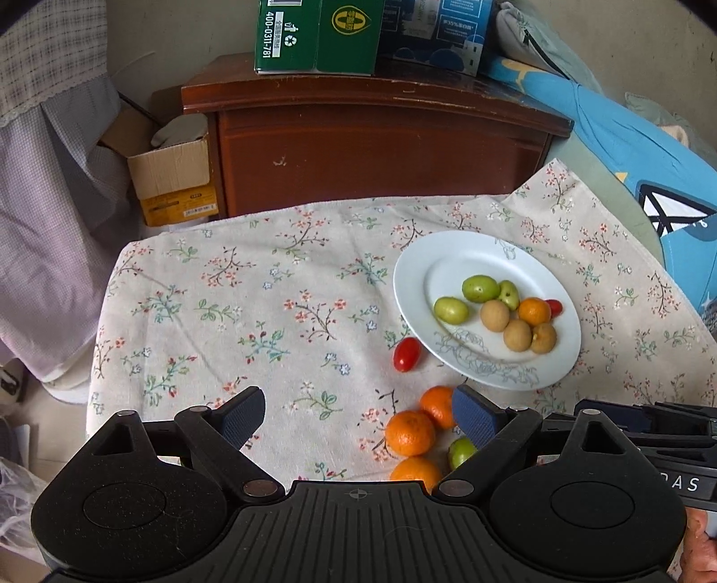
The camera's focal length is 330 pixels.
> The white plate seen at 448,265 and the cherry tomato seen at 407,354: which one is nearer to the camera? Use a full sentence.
Of the cherry tomato seen at 407,354 and the white plate seen at 448,265, the one nearer the lens is the cherry tomato.
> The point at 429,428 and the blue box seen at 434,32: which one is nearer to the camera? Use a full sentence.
Of the blue box seen at 434,32 and the point at 429,428, the one nearer the lens is the point at 429,428.
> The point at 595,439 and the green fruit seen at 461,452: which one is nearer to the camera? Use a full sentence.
Of the green fruit seen at 461,452 and the point at 595,439, the one nearer the lens is the point at 595,439.
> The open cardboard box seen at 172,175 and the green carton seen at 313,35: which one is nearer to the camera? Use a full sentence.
Of the green carton seen at 313,35 and the open cardboard box seen at 172,175, the one nearer the lens is the green carton.
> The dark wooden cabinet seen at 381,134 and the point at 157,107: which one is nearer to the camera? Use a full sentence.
Of the point at 157,107 and the dark wooden cabinet seen at 381,134, the one nearer the lens is the dark wooden cabinet seen at 381,134.
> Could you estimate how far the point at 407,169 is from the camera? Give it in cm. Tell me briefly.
The point at 407,169 is at a depth of 38.4 cm.
